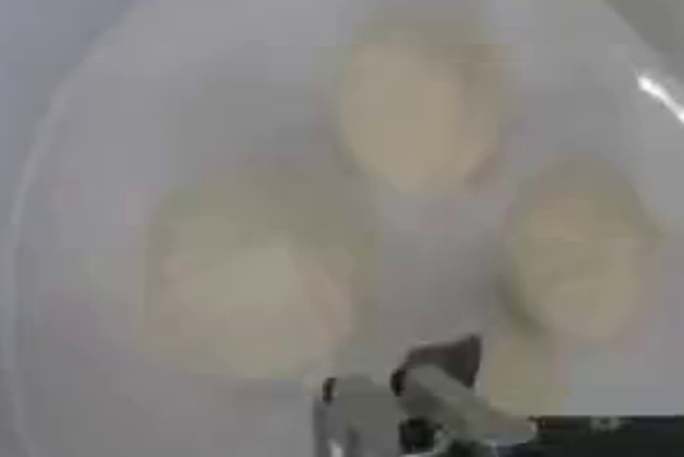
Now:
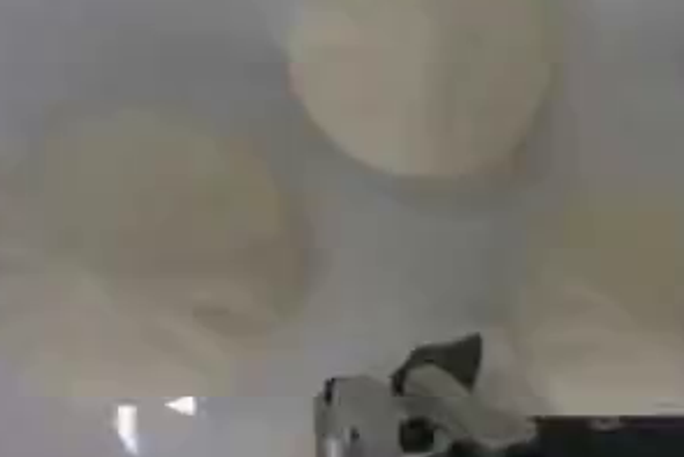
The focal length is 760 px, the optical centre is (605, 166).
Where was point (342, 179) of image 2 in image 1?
[375, 201]
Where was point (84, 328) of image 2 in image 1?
[218, 330]
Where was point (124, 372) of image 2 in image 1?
[250, 359]
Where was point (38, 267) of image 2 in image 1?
[180, 289]
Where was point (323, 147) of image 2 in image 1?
[359, 181]
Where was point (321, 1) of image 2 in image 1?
[342, 84]
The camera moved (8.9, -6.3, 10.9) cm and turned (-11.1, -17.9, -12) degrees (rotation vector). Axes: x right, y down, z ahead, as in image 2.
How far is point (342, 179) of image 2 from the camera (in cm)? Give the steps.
In image 1: (375, 201)
Lens distortion: small
Without the rotation = (375, 201) rotated by (11.1, 17.9, 12) degrees = (630, 32)
Disparity in x = 630 − 342 = 288 px
Pixels from centre = 630 − 605 = 25 px
Depth = (focal length × move right − pixels from centre × move ahead) / disparity = (760 × 8.9 − 25 × 10.9) / 288 = (6764 − 272.5) / 288 = 6491.5 / 288 = 22.5 cm
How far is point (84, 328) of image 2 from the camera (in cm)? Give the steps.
In image 1: (218, 330)
Lens distortion: too large to triangulate
Estimated depth ≈ 20.7 cm
